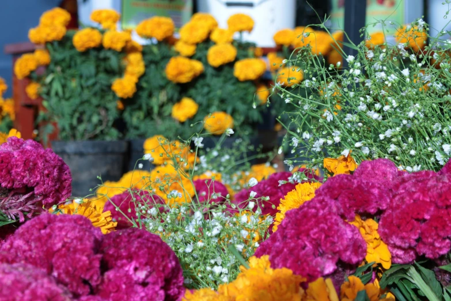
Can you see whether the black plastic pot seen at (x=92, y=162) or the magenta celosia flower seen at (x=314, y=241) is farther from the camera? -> black plastic pot
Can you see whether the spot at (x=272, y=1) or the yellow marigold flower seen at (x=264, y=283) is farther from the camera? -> spot at (x=272, y=1)
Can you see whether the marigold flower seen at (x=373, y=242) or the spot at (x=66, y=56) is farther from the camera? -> spot at (x=66, y=56)
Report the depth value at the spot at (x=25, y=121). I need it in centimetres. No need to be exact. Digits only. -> 245
